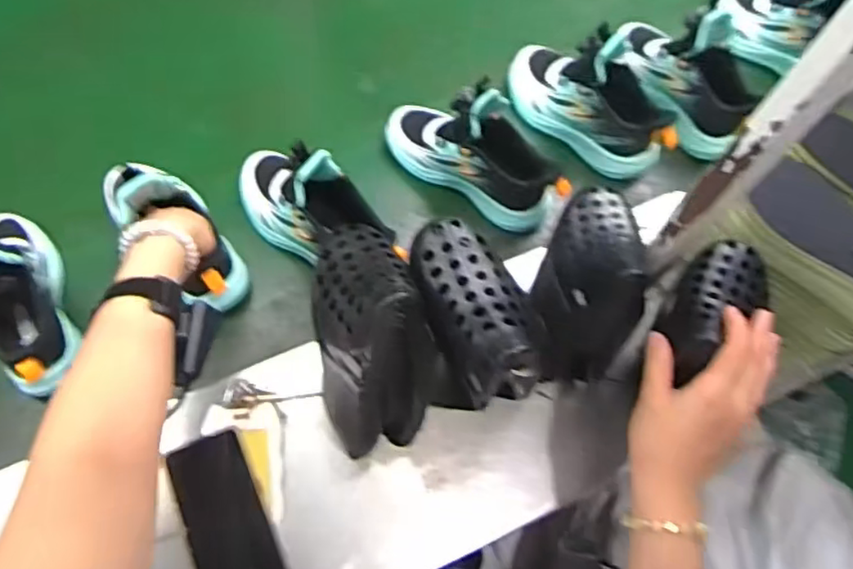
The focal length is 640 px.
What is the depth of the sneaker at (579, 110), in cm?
73.6
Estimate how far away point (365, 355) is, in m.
0.486
